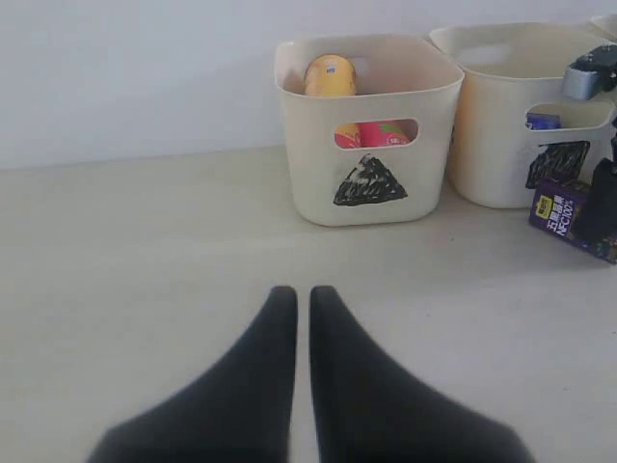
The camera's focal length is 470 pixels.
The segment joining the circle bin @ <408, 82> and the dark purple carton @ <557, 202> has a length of 251 mm.
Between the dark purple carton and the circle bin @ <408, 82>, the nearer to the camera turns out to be the dark purple carton.
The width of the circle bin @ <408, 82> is 159 mm.
